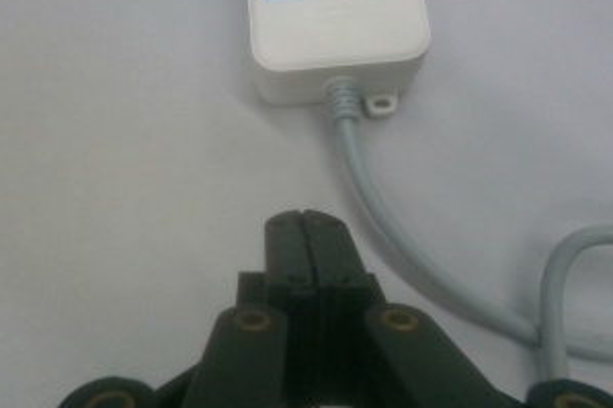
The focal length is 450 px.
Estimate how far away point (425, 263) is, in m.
0.166
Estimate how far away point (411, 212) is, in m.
0.184
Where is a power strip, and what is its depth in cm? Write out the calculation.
Pixel: (339, 21)
Opposite edges: (253, 44), (427, 44)
Span in pixels = 427 - 253 = 174 px
Actual span ≈ 6.7 cm
Distance from the camera = focal length · actual span / span in pixels = 450 · 6.7 / 174 = 17.3 cm
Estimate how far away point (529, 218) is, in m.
0.181
